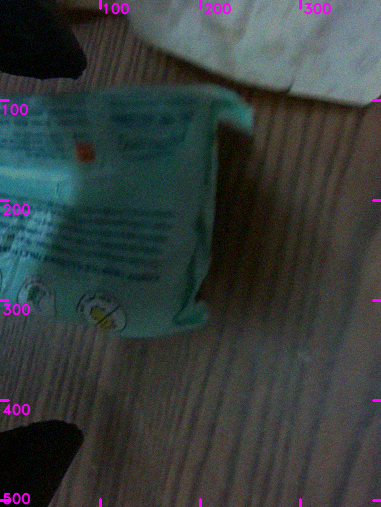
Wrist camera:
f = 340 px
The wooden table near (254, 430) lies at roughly 105 mm from the camera.
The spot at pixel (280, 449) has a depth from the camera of 103 mm.
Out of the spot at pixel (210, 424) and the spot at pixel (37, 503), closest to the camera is the spot at pixel (37, 503).
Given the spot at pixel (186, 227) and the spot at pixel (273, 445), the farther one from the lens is the spot at pixel (273, 445).
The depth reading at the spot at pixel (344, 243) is 105 mm.
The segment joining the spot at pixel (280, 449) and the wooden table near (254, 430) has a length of 9 mm.
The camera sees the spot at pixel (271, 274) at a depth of 108 mm.
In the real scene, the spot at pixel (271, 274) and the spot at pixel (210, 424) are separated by 51 mm, point to point.
